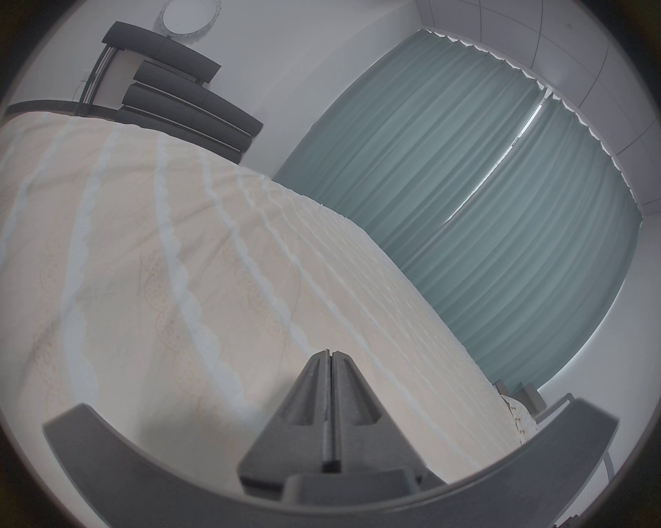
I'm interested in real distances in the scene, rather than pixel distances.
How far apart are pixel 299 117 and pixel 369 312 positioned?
2.003 meters

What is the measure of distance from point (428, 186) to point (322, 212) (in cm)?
106.3

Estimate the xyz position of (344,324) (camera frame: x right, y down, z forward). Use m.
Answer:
(0.019, 0.074, 0.214)

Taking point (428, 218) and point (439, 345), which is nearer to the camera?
point (439, 345)

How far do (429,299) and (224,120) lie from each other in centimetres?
219.3

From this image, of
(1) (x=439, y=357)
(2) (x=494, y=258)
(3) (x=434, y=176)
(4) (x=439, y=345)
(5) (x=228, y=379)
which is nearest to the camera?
(5) (x=228, y=379)

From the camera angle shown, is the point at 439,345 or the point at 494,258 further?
the point at 494,258

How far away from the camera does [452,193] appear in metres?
1.107

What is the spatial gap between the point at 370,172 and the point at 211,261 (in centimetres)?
155.4

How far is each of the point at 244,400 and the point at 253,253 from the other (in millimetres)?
146

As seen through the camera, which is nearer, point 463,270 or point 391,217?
point 463,270

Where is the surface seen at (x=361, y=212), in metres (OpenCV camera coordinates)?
(0.272, -0.431, 1.446)

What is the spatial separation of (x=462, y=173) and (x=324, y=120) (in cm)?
143.3

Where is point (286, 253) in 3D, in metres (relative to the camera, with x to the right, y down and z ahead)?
(-0.058, -0.015, 0.243)

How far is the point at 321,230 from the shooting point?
441 millimetres

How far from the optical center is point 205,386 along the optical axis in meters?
0.074

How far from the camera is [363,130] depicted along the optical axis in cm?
140.2

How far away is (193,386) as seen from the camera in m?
0.069

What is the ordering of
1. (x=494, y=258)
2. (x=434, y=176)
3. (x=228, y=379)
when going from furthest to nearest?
(x=434, y=176)
(x=494, y=258)
(x=228, y=379)

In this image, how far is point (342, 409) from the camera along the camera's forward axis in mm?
53

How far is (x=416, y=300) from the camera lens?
2.302 ft

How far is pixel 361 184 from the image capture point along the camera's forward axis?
1.443 m

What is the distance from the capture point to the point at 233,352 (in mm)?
102
